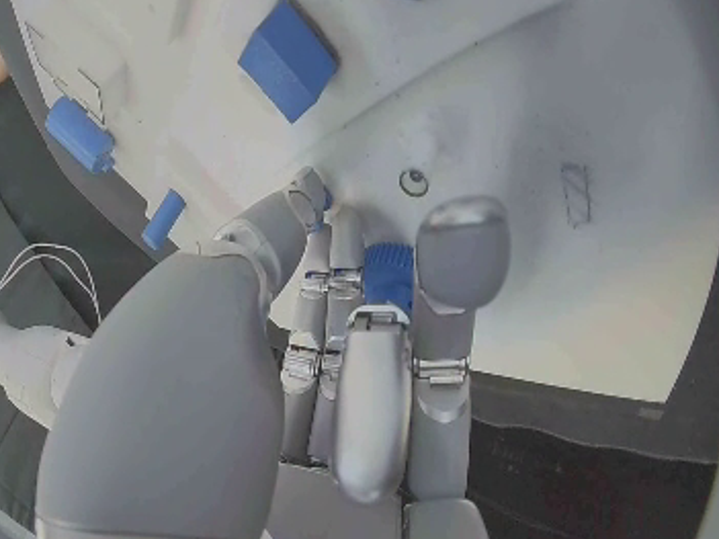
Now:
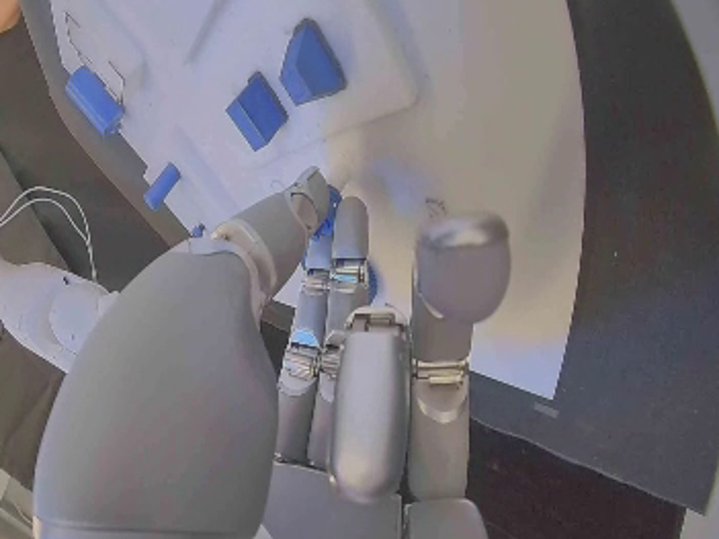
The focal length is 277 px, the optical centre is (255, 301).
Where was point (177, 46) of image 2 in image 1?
[157, 10]
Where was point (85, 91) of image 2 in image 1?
[66, 124]
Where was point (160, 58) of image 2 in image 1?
[141, 47]
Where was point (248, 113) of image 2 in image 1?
[281, 53]
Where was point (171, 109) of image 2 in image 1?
[163, 118]
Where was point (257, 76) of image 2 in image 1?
[284, 3]
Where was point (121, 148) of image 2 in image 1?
[118, 187]
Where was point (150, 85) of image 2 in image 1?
[135, 93]
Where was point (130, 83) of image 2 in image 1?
[108, 94]
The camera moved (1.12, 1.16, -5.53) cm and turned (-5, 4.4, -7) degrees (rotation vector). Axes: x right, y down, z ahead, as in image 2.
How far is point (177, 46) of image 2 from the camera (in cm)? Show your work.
Match in image 1: (157, 10)
Lens distortion: too large to triangulate
Depth by eye: about 12.6 cm
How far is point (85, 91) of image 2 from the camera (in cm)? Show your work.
Match in image 1: (66, 124)
Lens distortion: too large to triangulate
Depth by eye: about 22.1 cm
